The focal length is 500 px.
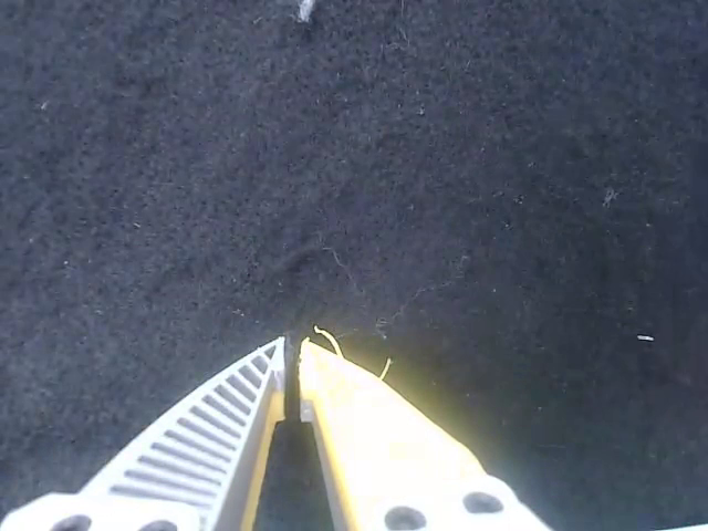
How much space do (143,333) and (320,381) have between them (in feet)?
0.231

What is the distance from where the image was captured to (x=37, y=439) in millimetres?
157

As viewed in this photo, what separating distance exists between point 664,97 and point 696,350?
84 mm

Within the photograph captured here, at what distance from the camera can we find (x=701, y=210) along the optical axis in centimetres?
16.3

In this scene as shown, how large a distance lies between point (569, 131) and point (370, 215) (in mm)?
71

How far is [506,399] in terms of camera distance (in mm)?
159

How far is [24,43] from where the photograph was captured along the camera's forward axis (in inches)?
6.40

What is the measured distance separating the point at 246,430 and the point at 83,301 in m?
0.090

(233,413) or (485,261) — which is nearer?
(233,413)

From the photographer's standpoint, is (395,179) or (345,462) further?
(395,179)

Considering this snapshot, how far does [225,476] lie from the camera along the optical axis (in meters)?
0.086

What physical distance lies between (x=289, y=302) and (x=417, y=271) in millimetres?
43

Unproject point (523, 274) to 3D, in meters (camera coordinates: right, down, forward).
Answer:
(0.059, 0.005, 0.162)

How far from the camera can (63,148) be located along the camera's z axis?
6.36 inches

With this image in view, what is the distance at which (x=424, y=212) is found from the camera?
0.163 m

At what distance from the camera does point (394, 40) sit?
0.546 ft

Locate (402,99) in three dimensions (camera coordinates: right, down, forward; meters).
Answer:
(0.020, -0.053, 0.165)

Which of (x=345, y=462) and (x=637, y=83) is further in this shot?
(x=637, y=83)

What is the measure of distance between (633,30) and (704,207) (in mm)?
64

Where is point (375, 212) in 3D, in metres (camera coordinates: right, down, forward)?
(0.011, -0.015, 0.163)

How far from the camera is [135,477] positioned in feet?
0.279
